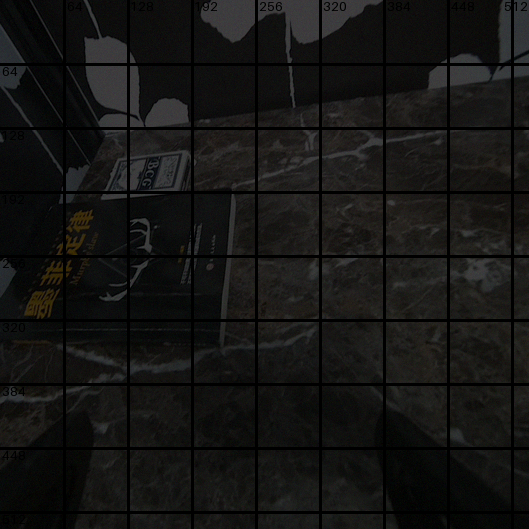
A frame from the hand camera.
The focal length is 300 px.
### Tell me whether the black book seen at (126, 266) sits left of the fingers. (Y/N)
Y.

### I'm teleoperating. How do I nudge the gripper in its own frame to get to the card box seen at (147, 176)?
93 millimeters left, 13 millimeters up and 269 millimeters forward from the fingertips.

